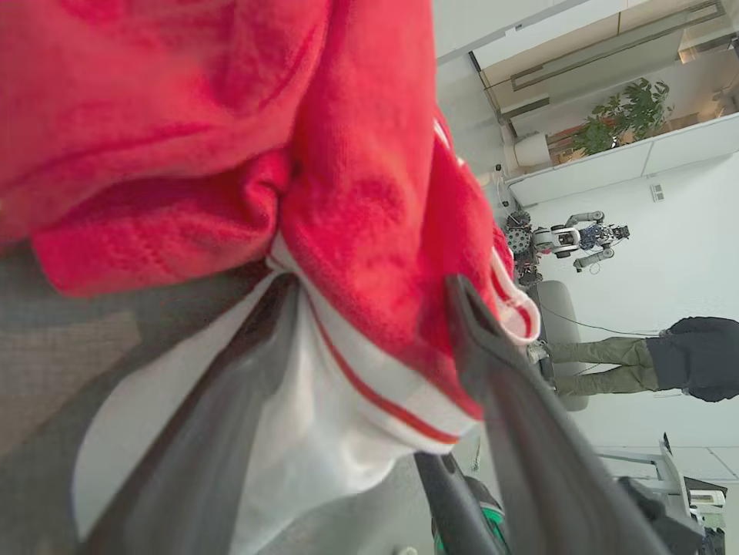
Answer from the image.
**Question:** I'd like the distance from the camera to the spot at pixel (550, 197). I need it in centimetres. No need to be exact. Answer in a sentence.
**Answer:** Measured from the camera, the spot at pixel (550, 197) is 391 centimetres away.

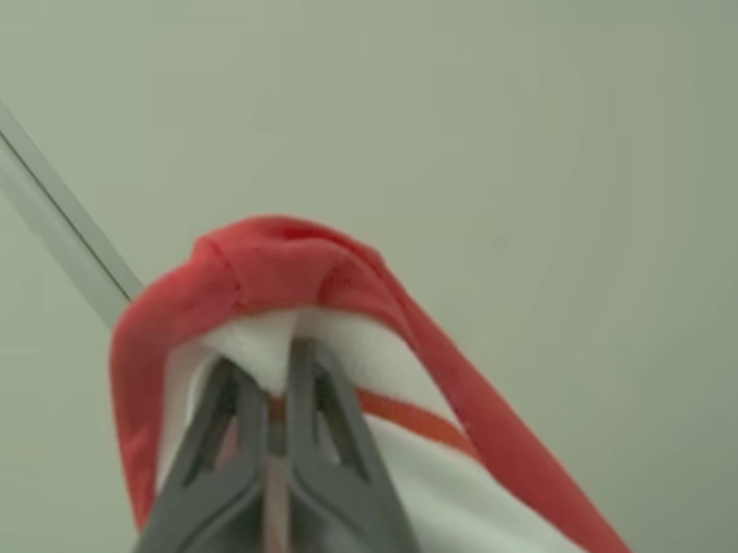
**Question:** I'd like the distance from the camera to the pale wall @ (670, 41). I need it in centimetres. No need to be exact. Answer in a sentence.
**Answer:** Measured from the camera, the pale wall @ (670, 41) is 56 centimetres away.

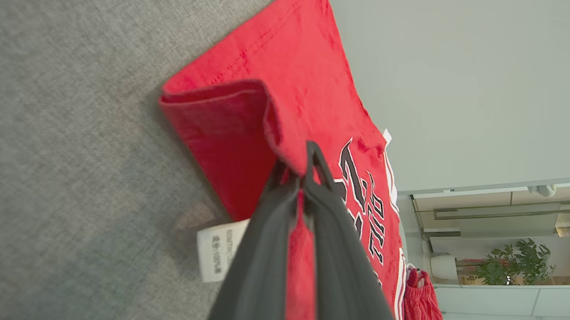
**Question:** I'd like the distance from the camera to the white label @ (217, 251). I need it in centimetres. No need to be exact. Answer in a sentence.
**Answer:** Measured from the camera, the white label @ (217, 251) is 11 centimetres away.

